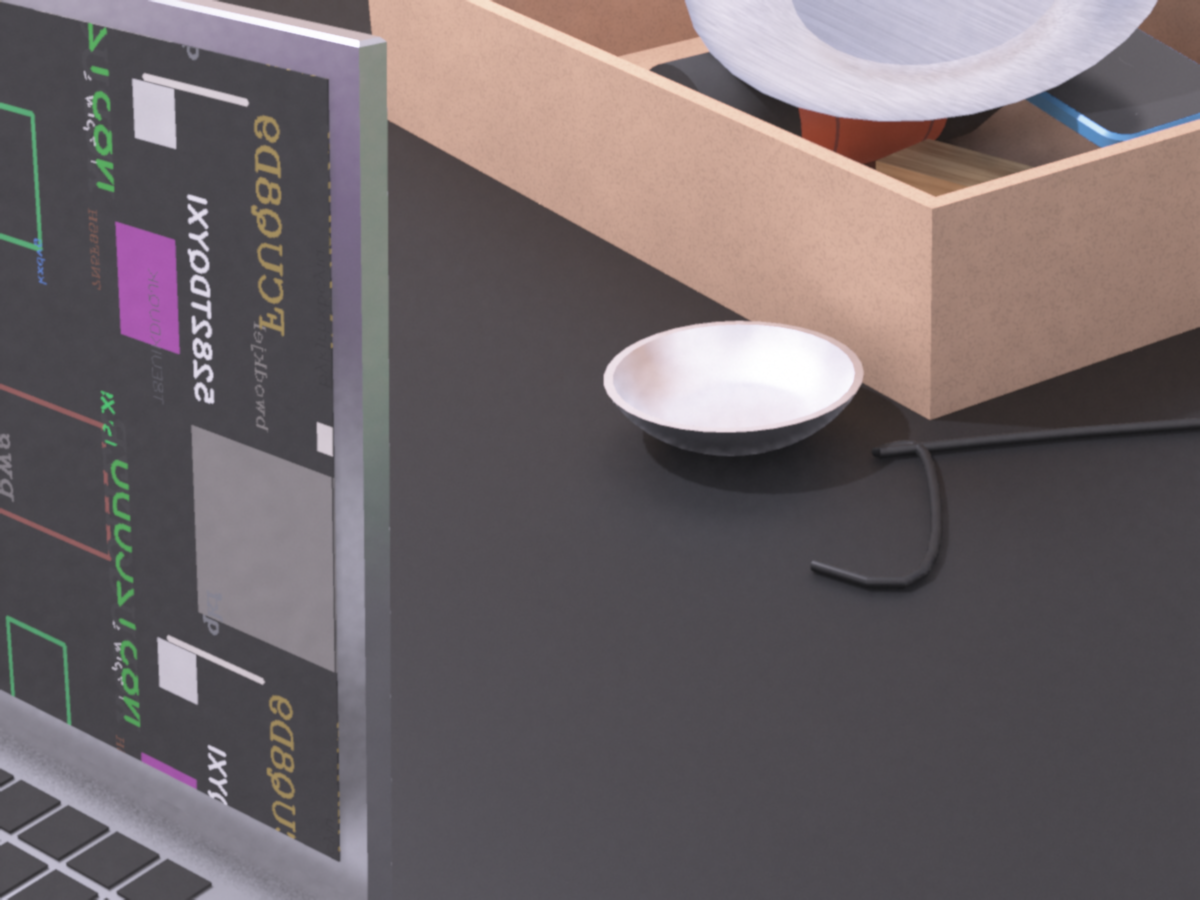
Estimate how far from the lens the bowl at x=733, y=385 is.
approx. 82.9 cm

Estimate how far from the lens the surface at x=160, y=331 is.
approx. 56.2 cm

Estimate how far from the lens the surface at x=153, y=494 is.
approx. 58.0 cm

